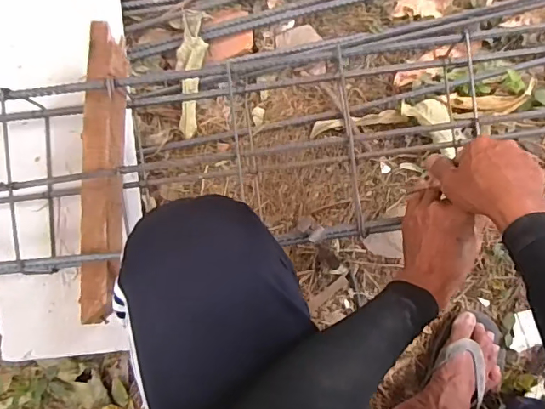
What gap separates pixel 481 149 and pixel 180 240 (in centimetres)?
30.1

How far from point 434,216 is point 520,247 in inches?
4.87

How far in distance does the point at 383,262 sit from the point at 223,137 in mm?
324

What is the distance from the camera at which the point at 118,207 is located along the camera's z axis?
636 mm

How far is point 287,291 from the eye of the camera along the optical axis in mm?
415

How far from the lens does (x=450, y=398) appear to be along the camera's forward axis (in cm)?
59.0

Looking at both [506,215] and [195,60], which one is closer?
[506,215]

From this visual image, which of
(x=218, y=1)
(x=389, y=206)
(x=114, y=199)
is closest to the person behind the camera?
(x=114, y=199)

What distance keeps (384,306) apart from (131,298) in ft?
0.78

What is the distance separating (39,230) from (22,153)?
10.9cm

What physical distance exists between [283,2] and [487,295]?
0.57 m

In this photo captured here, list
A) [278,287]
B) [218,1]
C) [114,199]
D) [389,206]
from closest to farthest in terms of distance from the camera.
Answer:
1. [278,287]
2. [114,199]
3. [389,206]
4. [218,1]

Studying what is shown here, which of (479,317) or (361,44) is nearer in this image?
(479,317)

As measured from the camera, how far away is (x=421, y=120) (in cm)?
73.3

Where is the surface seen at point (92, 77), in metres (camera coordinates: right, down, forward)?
(-0.226, -0.155, 0.641)

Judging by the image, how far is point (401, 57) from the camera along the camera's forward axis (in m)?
0.77

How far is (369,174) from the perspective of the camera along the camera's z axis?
759 mm

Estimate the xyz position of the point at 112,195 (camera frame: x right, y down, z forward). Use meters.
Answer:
(-0.203, -0.006, 0.628)

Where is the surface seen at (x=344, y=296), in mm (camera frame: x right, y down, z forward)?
(115, 147, 725)

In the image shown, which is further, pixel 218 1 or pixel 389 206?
pixel 218 1

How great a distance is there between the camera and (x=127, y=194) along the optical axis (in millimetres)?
737

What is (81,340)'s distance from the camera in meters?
0.68

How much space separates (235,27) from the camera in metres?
0.81
